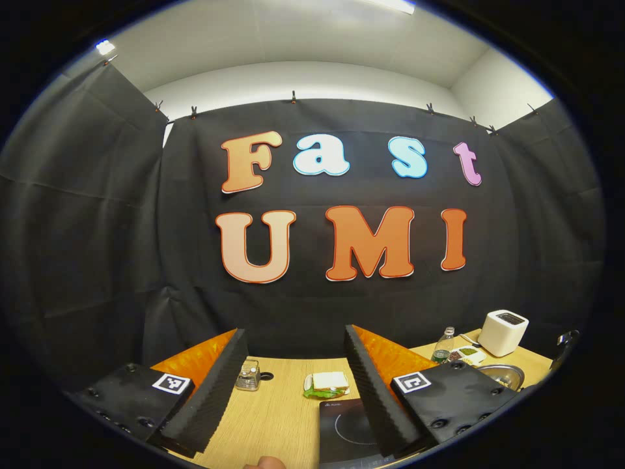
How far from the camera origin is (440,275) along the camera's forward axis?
29.63 inches

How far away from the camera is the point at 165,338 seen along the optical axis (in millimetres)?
580

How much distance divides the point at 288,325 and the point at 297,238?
388 mm

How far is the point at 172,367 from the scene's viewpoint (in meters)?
0.068

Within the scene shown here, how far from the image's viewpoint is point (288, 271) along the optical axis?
29.39 inches

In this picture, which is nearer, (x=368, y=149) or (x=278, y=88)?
(x=368, y=149)

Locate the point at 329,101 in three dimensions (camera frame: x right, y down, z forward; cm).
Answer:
(10.3, -74.9, 84.1)

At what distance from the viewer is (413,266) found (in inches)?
29.45

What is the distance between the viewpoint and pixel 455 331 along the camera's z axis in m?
0.728

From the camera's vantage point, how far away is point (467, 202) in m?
0.767

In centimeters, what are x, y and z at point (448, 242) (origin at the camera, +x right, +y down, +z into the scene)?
(58.9, 3.6, 76.0)

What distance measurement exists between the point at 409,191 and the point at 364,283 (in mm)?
449

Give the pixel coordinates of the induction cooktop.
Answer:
[347, 423]

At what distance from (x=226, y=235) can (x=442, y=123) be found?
126.8cm

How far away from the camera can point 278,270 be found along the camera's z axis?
746 mm

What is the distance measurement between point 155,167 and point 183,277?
0.569m

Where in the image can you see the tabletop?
(271, 416)

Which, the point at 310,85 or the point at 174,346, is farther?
the point at 310,85
